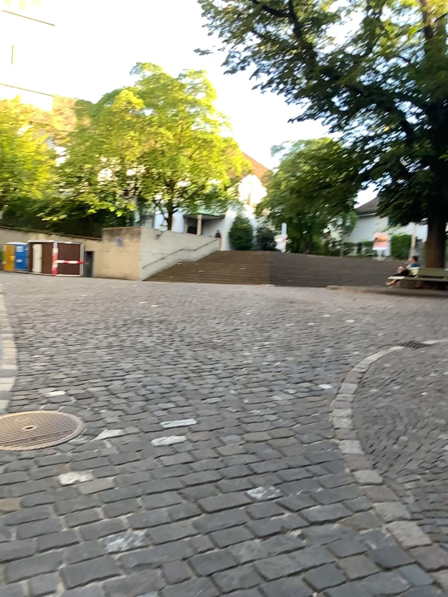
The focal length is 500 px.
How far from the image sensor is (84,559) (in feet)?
6.76

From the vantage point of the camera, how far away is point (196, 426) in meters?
3.56

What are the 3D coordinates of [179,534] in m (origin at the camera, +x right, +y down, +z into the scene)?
(-0.20, 1.11, 2.28)

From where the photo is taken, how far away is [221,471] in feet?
9.56

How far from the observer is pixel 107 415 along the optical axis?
12.1ft

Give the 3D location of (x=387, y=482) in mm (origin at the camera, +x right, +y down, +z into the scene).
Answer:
(957, 1113, 2889)

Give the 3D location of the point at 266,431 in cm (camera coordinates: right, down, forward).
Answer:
(31, 101, 358)

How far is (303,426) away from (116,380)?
1812 millimetres

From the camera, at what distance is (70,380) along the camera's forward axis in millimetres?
4516

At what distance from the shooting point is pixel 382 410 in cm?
408

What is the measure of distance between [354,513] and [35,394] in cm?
275

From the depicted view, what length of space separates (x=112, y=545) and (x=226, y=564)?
51 cm

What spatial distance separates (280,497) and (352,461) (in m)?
0.71

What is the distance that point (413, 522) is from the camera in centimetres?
248

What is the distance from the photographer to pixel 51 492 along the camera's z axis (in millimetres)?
2580

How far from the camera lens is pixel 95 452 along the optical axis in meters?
3.06
